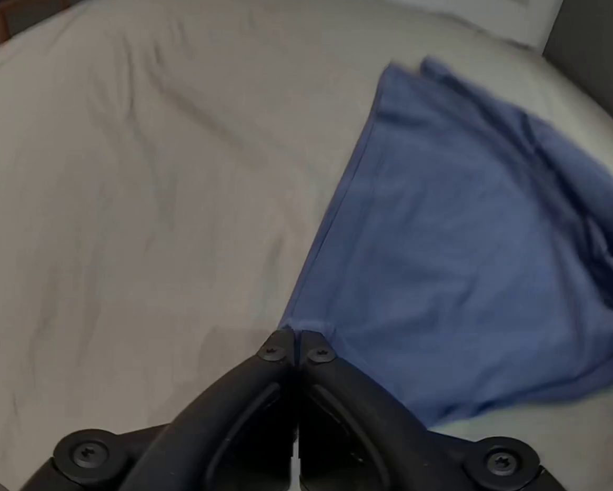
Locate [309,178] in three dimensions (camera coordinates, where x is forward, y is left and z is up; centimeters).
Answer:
(22.8, -0.3, 5.2)

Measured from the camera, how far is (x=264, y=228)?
0.198 m

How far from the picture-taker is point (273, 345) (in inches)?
3.99

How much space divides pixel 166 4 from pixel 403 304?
82.5 centimetres

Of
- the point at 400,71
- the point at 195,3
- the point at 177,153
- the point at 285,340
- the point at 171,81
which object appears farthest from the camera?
the point at 195,3

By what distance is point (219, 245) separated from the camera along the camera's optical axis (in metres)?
0.187

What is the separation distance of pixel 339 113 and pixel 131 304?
25.6 cm

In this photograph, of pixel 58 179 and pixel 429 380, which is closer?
pixel 429 380

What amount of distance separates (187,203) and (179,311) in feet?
0.261

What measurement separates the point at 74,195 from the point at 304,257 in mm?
191

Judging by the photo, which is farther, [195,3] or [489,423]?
[195,3]

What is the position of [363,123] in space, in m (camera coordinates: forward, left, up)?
(0.282, -0.059, 0.122)

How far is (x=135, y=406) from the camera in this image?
12.9 centimetres

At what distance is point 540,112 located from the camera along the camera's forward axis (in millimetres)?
411

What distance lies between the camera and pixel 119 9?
0.507 meters

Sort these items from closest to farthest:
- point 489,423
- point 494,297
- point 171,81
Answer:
point 489,423, point 494,297, point 171,81

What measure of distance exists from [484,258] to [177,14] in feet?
2.292

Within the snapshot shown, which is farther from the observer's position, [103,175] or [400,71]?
[400,71]

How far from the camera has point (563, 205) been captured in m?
0.252

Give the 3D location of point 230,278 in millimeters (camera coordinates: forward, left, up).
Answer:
(176, 45, -20)

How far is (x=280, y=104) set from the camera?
0.932 feet

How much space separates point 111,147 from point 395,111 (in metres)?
0.292

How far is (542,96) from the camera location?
0.480 meters
